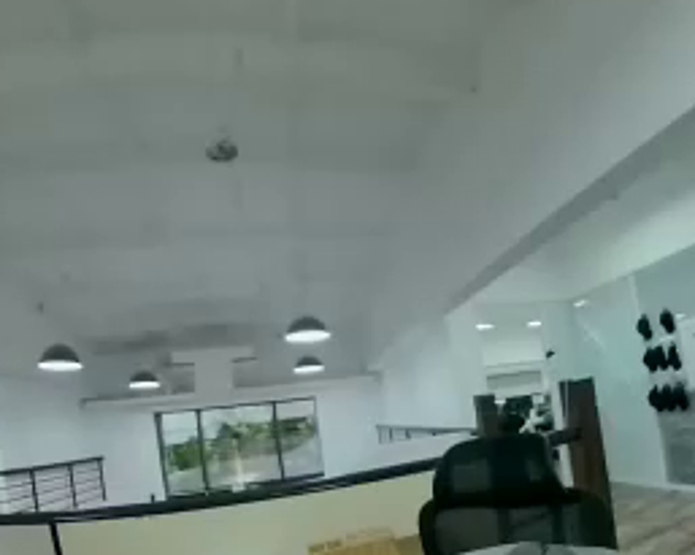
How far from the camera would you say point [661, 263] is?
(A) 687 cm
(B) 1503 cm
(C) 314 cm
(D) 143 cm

(C)

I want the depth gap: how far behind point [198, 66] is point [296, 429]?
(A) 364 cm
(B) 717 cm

(A)

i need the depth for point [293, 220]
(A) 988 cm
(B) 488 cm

(B)

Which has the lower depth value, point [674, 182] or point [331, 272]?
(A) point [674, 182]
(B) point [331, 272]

(A)

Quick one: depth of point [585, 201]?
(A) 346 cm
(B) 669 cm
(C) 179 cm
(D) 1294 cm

(C)

